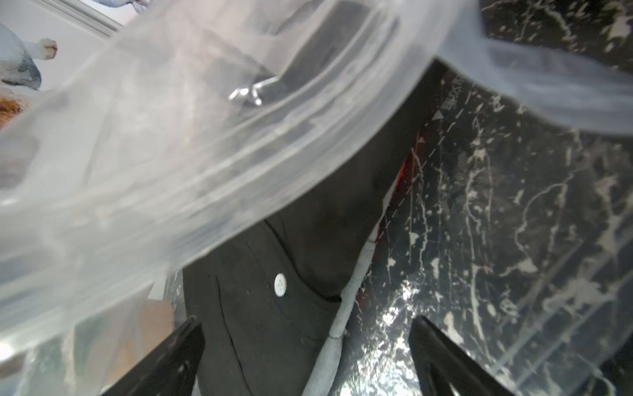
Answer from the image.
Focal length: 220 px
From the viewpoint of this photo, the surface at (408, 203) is 14.9 cm away.
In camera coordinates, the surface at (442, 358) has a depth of 7.3 cm.
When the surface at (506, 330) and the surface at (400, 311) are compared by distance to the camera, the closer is the surface at (506, 330).
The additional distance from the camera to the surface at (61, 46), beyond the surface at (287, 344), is 33.6 cm.
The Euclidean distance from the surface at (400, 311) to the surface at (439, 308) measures 2.3 cm.
